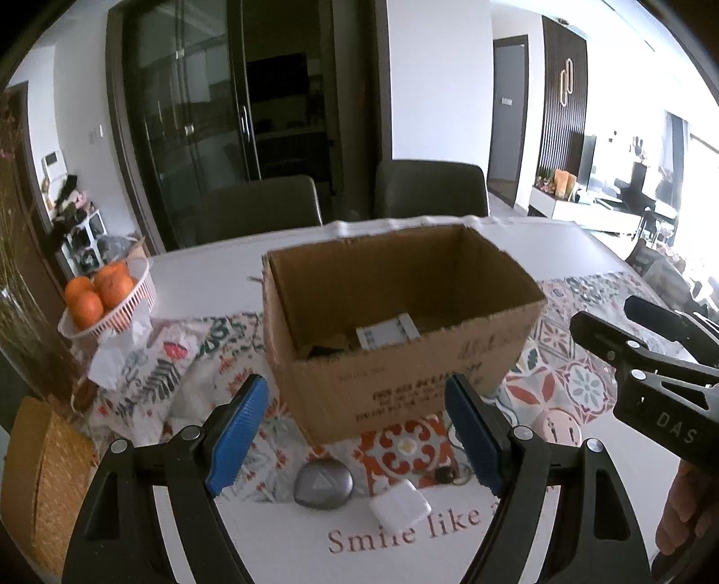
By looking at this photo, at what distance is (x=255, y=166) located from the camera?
132.4 centimetres

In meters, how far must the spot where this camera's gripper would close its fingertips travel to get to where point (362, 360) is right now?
0.04

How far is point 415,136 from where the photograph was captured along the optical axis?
123.7 cm

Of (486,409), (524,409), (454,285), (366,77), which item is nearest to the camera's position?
(486,409)

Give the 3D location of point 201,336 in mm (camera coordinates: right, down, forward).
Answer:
(-230, 46, 363)

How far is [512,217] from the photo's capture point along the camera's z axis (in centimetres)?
68.8

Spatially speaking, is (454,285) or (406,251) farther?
(454,285)

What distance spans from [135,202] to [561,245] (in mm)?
2043

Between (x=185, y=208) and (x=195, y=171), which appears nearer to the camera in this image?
(x=195, y=171)

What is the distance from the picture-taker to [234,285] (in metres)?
0.49

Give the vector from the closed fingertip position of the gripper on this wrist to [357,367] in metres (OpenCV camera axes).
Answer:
(0.001, 0.006, 0.049)

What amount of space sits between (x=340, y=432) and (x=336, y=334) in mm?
142

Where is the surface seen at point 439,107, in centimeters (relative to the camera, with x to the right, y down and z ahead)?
(43.7, -103.9, 113.2)

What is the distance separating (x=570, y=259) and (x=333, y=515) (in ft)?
2.31

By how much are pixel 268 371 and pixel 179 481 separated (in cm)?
31.0

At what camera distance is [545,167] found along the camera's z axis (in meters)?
2.06

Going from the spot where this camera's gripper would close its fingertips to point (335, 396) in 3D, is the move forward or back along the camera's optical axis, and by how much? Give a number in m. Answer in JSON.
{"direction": "forward", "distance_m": 0.068}

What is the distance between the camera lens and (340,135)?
4.557 feet

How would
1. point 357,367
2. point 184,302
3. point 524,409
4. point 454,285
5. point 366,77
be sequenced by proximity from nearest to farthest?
point 357,367
point 524,409
point 454,285
point 184,302
point 366,77

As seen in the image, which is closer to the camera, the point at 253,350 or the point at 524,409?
the point at 524,409

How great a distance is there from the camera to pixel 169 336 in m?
0.32

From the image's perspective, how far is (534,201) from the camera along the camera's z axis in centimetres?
221.5

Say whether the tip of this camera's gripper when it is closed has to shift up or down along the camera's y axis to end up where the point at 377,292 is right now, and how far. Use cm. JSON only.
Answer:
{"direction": "up", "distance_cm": 5.0}

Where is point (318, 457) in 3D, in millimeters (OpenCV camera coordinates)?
(-39, 159, 256)

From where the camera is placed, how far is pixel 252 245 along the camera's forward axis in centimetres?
61.1

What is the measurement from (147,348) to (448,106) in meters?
1.59

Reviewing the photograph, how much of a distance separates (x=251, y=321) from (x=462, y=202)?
734mm
